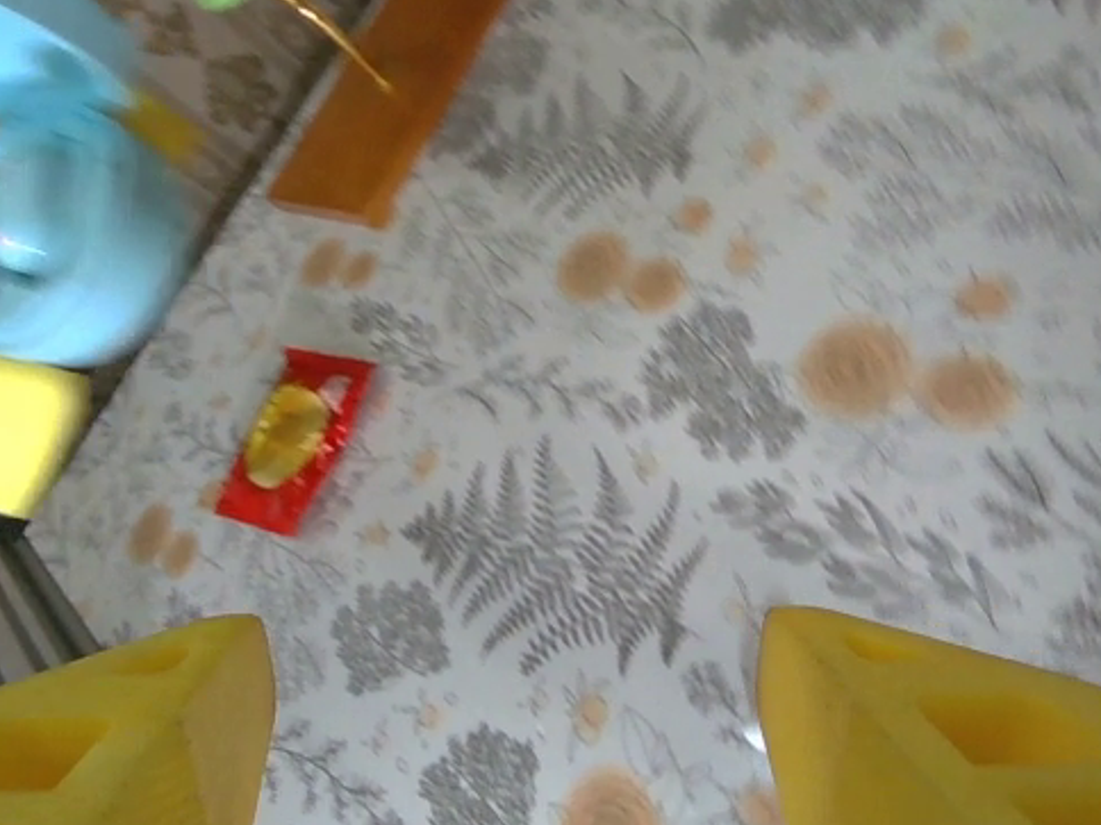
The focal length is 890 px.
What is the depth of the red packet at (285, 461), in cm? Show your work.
Physical span ≈ 10.3 cm
Opposite edges: (256, 525), (335, 357)
Apparent span = √((335 - 256)² + (525 - 357)²) = 186 px
Depth = focal length · physical span / apparent span = 890 · 10.3 / 186 = 49.3 cm
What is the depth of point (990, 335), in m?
0.323
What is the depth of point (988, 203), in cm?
34.8
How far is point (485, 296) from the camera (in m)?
0.487
